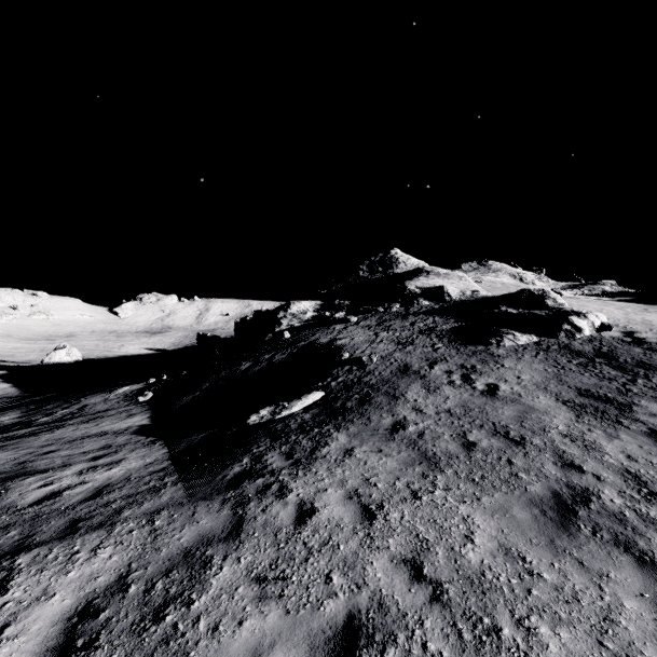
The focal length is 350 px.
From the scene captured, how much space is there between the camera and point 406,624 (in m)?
3.80

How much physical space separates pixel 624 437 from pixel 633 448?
535 mm

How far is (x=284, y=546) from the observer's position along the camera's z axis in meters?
5.11

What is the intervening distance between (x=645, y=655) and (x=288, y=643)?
3.50 m

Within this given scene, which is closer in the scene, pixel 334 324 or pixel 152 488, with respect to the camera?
pixel 152 488

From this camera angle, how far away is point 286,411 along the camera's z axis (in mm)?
11513

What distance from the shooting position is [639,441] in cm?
746

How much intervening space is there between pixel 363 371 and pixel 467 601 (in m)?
10.9

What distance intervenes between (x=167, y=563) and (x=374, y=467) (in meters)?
4.07

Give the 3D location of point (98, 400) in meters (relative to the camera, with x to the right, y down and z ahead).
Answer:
(-12.60, 3.99, 18.92)

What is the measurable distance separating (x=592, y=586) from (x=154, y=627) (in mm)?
5175

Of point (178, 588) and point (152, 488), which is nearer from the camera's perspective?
point (178, 588)

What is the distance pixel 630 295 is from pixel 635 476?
47.1 m

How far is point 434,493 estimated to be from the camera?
624 cm

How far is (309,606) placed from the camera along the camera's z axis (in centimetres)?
409

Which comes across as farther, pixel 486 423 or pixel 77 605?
pixel 486 423

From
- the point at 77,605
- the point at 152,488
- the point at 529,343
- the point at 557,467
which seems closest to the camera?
the point at 77,605

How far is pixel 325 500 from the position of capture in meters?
6.23

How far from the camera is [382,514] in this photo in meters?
5.74

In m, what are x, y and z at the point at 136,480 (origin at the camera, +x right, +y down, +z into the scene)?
(-4.45, 3.54, 8.00)

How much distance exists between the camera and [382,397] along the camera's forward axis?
1160cm

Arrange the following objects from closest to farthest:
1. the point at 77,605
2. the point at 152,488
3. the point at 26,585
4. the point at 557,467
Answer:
the point at 77,605 < the point at 26,585 < the point at 557,467 < the point at 152,488

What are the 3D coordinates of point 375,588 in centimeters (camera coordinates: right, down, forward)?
(59, 322, 429)
